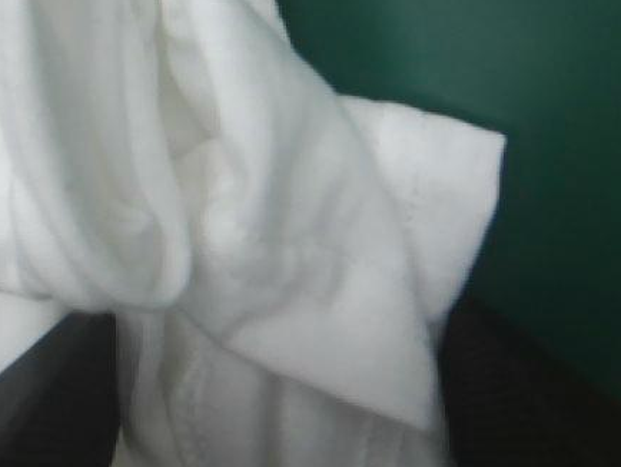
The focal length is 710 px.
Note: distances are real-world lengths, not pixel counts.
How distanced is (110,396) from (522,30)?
85 mm

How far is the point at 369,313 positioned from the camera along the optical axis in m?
0.11

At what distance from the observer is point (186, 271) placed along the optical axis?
10.1 centimetres

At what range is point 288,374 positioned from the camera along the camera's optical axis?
10.9cm

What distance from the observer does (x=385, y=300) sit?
108 millimetres

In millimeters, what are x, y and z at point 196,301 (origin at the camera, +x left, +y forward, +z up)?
(17, 104, -10)

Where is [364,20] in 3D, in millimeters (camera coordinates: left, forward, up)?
(-9, 111, 34)

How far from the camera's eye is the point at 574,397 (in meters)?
0.09

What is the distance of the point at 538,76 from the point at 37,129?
2.80 inches

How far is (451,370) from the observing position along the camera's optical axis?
11.8cm

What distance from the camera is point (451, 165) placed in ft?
0.35

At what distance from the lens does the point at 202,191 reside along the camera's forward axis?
0.10 metres

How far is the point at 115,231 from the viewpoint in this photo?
0.324 ft

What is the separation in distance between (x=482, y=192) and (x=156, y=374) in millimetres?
58

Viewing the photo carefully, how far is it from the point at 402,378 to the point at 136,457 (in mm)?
47

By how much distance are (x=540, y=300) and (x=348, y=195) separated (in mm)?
36

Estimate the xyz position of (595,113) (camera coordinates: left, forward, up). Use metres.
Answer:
(-0.040, 0.103, 0.017)

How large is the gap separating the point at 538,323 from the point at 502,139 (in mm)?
31
